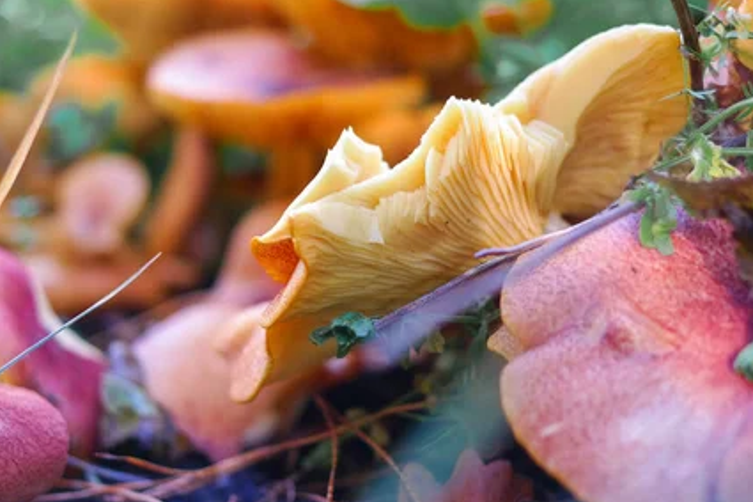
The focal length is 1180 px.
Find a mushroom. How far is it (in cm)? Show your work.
Location: (461, 192)
Edge pixels: (234, 366), (681, 57)
Size in the image = sqrt((681 - 234)^2 + (366 - 57)^2) = 543 px
Physical size ≈ 10.4 cm
Distance = focal length * physical size / size in the image = 1180 * 10.4 / 543 = 22.6 cm
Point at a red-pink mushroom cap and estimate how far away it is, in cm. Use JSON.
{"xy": [22, 327], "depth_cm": 27.0}
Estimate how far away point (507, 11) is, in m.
0.362
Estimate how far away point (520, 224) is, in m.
0.234
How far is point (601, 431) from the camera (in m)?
0.187
